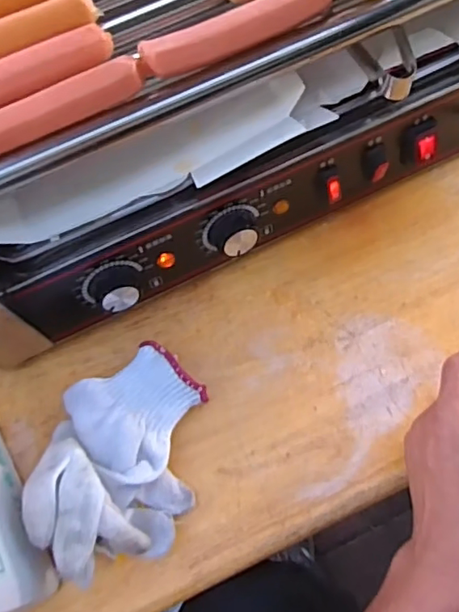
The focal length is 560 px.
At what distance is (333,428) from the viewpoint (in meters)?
0.477

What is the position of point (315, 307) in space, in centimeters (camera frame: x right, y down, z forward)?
(7.8, 0.1, 51.0)

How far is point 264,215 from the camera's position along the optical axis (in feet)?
1.558

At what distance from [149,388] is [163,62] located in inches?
9.71

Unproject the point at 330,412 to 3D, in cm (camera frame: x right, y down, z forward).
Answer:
(8.5, 9.0, 48.2)

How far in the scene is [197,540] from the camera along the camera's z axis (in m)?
0.455

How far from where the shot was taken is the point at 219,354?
50.6 cm

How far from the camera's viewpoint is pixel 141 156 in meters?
0.452

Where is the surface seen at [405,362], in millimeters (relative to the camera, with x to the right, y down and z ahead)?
(153, 49, 492)

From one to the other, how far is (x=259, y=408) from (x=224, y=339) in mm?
68

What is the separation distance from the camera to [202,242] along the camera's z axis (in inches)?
18.42

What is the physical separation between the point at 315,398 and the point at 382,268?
138 millimetres

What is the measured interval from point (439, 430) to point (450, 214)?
0.784ft

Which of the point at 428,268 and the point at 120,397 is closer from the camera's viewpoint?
the point at 120,397

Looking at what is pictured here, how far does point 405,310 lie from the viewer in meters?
0.508

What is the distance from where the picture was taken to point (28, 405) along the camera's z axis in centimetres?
50.5

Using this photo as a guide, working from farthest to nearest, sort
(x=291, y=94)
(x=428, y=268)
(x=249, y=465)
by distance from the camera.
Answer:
(x=428, y=268), (x=249, y=465), (x=291, y=94)

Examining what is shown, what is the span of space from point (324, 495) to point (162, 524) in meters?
0.130

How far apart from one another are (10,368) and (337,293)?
0.302 metres

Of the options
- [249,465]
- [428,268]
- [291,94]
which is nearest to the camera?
[291,94]

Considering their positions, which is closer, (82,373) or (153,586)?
(153,586)

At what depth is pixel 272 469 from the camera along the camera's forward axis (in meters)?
0.468
